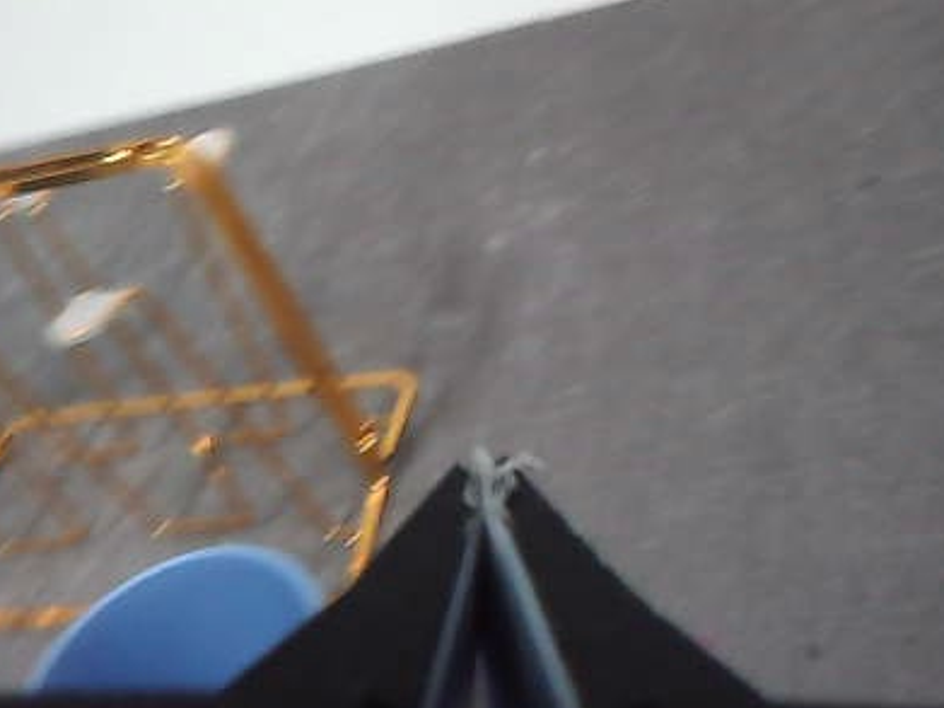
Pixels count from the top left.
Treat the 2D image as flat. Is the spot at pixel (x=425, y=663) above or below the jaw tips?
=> Below
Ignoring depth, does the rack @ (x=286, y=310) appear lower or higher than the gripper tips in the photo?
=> Higher
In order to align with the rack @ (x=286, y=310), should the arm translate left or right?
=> Left
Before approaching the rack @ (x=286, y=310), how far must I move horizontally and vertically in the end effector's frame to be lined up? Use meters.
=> 0.077 m to the left; 0.084 m down
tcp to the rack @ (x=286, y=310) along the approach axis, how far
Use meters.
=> Approximately 0.257 m
